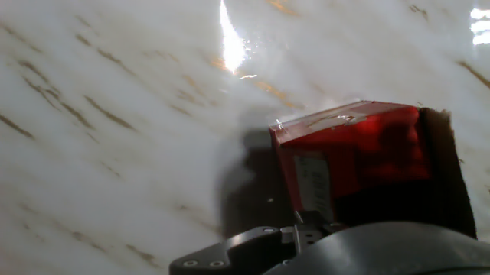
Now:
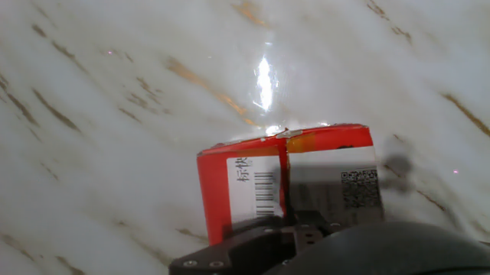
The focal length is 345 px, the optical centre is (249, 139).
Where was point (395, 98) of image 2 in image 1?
[416, 69]
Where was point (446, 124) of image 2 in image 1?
[461, 88]
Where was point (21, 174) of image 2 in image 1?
[84, 175]
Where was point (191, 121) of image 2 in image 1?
[236, 109]
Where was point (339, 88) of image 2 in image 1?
[367, 65]
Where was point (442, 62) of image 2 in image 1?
[455, 33]
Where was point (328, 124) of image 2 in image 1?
[361, 99]
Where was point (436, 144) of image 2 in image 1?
[453, 107]
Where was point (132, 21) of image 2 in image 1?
[171, 23]
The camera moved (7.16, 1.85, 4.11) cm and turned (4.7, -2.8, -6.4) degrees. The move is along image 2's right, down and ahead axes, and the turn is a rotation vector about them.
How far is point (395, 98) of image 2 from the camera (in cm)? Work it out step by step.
Match in image 1: (416, 69)
Lens distortion: small
Without the rotation = (416, 69) rotated by (-4.7, 2.8, 6.4) degrees = (441, 117)
Disparity in x = 441 - 395 = 46 px
Pixels from centre = 441 - 249 = 192 px
Depth = (focal length × move right - pixels from centre × move ahead) / disparity = (345 × 7.16 - 192 × 4.11) / 46 = (2470.2 - 789.12) / 46 = 1681.08 / 46 = 36.5 cm
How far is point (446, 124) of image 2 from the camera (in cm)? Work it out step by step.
Match in image 1: (461, 88)
Lens distortion: small
Without the rotation = (461, 88) rotated by (-4.7, 2.8, 6.4) degrees = (487, 141)
Disparity in x = 487 - 446 = 41 px
Pixels from centre = 487 - 249 = 238 px
Depth = (focal length × move right - pixels from centre × move ahead) / disparity = (345 × 7.16 - 238 × 4.11) / 41 = (2470.2 - 978.18) / 41 = 1492.02 / 41 = 36.4 cm
